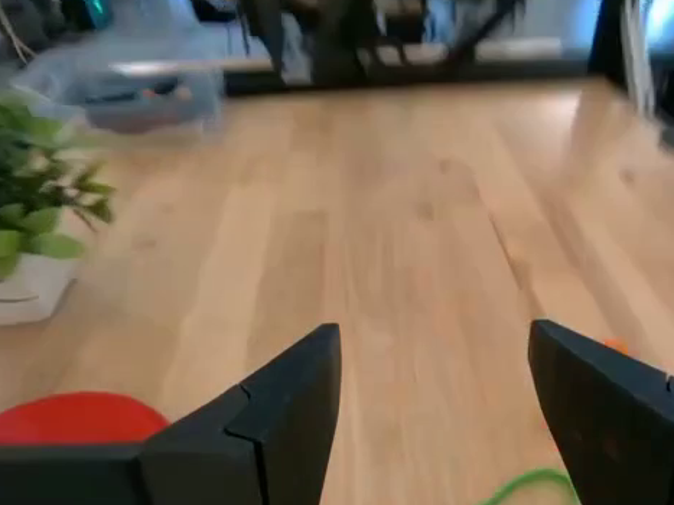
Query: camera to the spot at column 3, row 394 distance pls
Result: approx. 297 mm
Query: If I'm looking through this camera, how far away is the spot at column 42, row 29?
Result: approx. 3825 mm
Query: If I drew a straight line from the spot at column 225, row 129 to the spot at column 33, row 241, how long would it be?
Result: approx. 326 mm
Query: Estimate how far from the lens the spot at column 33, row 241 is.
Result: approx. 279 mm
